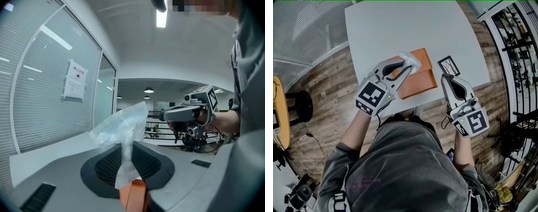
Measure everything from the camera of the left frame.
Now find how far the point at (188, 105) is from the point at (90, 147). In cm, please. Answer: 80.1 cm
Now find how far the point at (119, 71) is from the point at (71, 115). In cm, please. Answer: 206.5 cm
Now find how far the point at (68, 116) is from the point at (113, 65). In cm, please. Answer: 175.2 cm
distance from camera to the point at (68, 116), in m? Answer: 0.654 m
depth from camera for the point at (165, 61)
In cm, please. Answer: 205.7 cm
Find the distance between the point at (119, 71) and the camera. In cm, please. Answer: 226.2 cm
